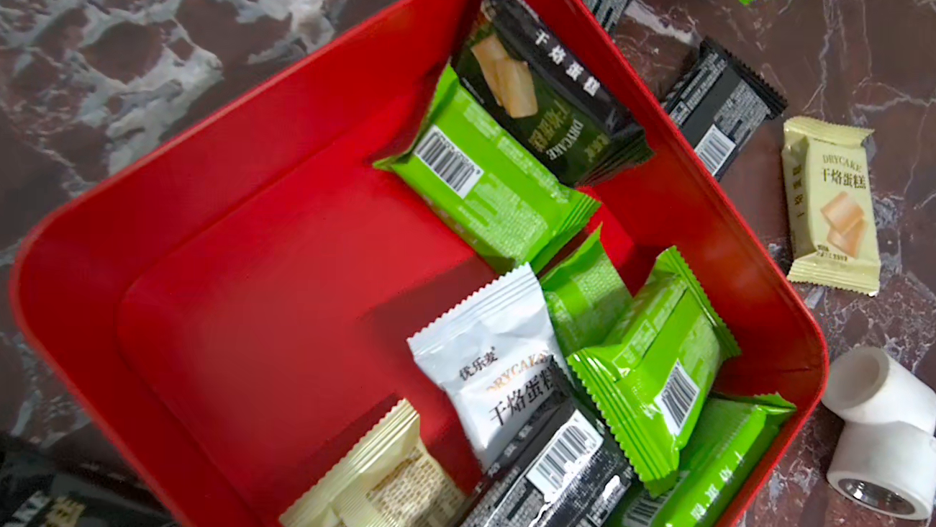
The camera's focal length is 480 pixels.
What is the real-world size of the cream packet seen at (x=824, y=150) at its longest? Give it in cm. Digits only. 8.0
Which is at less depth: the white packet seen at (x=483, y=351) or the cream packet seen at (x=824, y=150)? white packet
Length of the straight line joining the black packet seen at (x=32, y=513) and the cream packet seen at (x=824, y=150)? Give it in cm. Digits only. 35.4
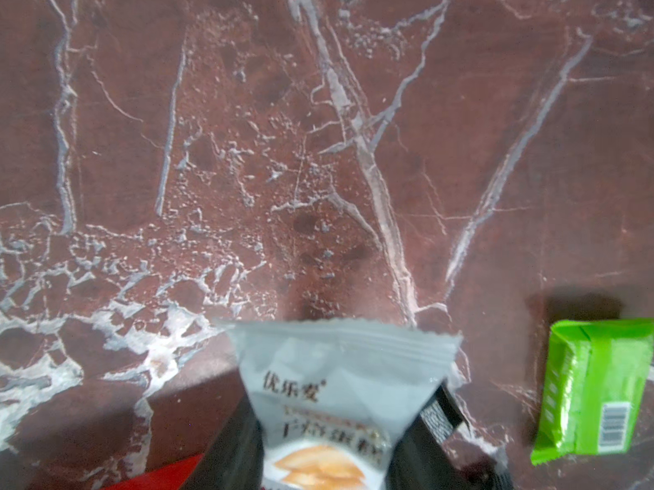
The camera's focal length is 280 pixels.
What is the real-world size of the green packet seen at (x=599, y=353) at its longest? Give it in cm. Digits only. 7.0
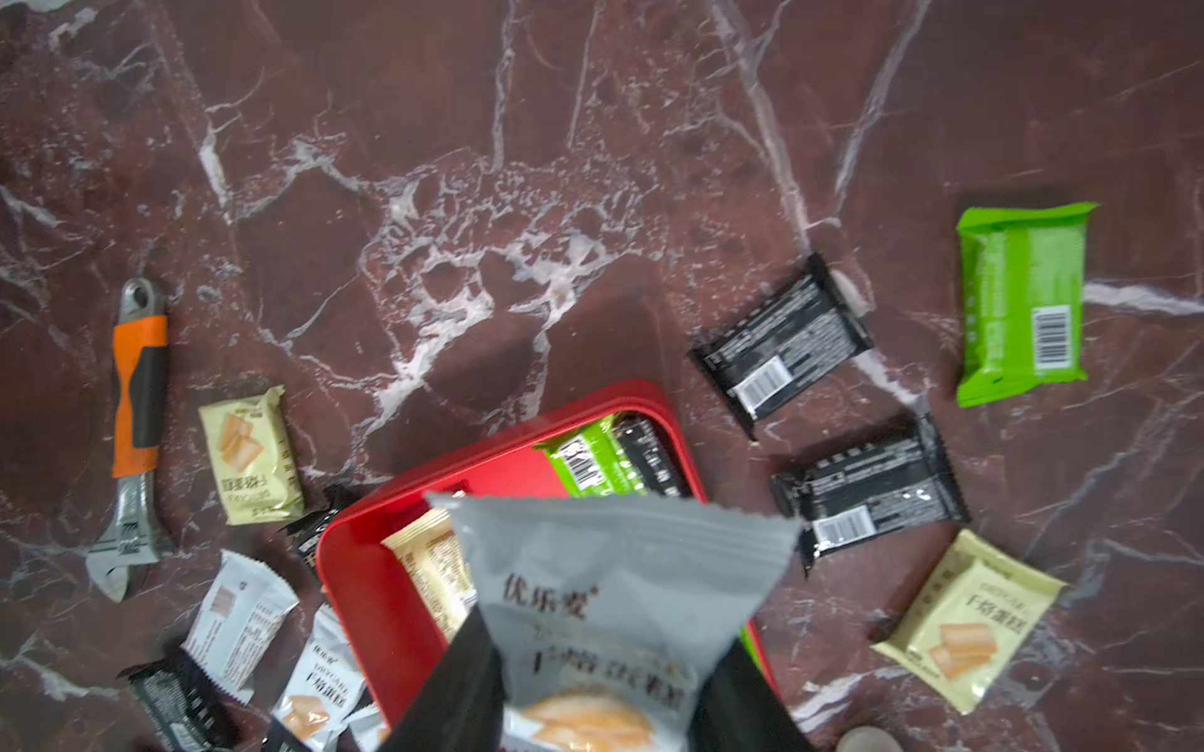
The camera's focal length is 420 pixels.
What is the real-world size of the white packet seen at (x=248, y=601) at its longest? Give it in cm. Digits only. 8.1
